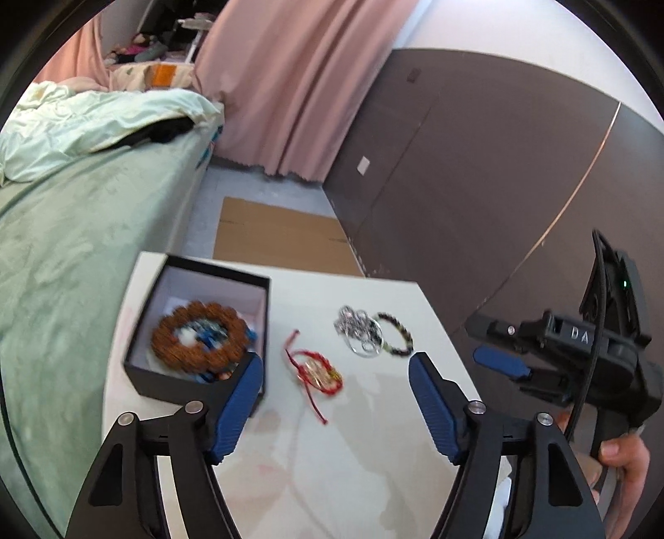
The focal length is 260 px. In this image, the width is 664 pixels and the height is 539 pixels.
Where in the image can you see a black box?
[141,365]

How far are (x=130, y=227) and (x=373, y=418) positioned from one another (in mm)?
385

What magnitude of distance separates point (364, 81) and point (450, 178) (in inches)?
37.64

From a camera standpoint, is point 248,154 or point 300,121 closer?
point 300,121

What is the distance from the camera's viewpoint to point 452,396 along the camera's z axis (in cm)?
7.8

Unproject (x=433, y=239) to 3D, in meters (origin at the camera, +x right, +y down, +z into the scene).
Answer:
(0.344, -0.169, 0.825)

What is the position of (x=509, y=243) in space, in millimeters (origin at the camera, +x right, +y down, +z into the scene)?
(479, -123, 573)

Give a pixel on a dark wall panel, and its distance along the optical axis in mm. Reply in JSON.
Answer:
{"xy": [498, 166], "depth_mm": 593}

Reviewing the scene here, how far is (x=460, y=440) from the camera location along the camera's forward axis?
0.060 meters

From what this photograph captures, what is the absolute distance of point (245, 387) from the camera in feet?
0.294

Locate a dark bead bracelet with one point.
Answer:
(396,333)

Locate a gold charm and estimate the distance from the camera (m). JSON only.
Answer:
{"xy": [318, 373], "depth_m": 0.241}

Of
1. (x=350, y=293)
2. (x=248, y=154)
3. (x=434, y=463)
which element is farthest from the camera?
(x=248, y=154)

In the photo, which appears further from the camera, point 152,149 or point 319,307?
point 152,149

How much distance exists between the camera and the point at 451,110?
0.734m

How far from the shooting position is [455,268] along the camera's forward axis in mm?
741

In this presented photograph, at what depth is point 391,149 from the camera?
1.055 meters

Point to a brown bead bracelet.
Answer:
(199, 340)

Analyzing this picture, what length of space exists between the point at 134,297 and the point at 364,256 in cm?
106.3

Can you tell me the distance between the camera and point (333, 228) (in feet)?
4.446

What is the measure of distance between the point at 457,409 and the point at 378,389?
19.7 cm

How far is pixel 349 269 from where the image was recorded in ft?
3.772

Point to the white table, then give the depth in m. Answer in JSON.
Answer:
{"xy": [332, 456], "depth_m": 0.186}
